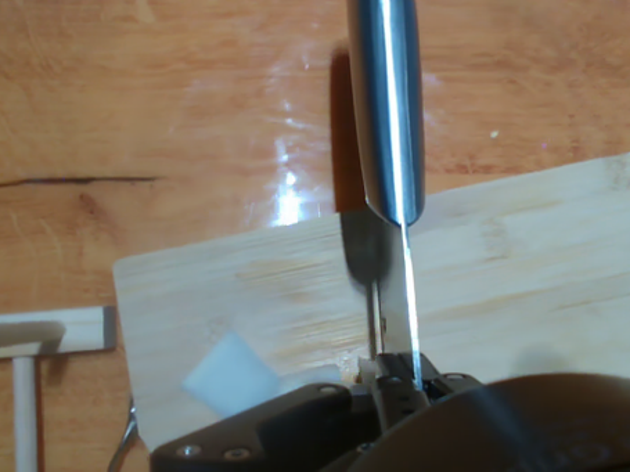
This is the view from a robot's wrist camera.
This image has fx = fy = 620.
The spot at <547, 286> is 0.7 inches above the table.
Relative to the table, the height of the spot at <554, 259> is 0.7 inches.
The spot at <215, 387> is 0.7 inches above the table.
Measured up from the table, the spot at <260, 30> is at 0.0 inches.
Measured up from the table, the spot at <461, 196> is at 0.7 inches.
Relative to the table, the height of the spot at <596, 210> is 0.7 inches.
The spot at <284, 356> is 0.6 inches above the table.
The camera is 12.0 inches above the table.
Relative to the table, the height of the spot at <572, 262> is 0.7 inches.
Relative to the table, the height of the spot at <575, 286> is 0.7 inches.
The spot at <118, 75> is 0.0 inches above the table.
